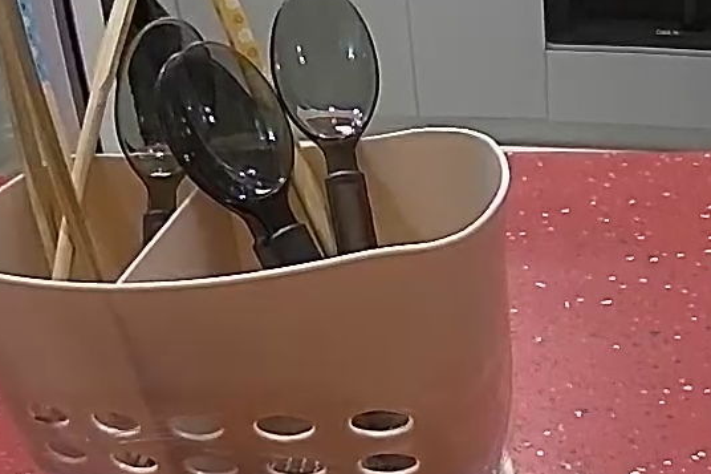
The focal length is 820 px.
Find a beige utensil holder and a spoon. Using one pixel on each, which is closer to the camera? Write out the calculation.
Beige utensil holder: pixel (293, 440), depth ≈ 20.0 cm
Spoon: pixel (227, 128), depth ≈ 22.3 cm
Comparison: 20.0 < 22.3
Closer to the camera: beige utensil holder
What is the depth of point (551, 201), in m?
0.495
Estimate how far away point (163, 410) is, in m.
0.197
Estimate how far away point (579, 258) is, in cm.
43.0
